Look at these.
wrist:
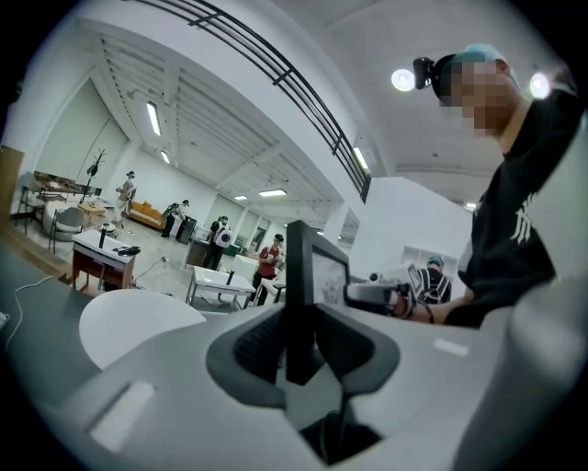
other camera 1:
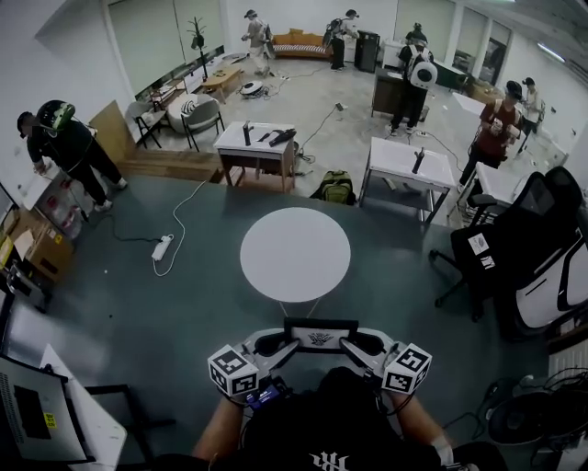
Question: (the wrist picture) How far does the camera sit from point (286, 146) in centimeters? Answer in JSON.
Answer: {"result_cm": 166}

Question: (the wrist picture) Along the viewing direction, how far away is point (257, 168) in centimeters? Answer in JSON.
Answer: {"result_cm": 291}

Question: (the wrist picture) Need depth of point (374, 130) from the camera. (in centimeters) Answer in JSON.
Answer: {"result_cm": 315}

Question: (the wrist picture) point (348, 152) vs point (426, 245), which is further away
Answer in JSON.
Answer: {"result": "point (348, 152)"}

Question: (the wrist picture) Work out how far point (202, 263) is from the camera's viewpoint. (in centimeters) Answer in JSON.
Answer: {"result_cm": 297}

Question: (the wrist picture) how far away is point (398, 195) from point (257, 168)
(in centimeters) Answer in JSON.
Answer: {"result_cm": 324}

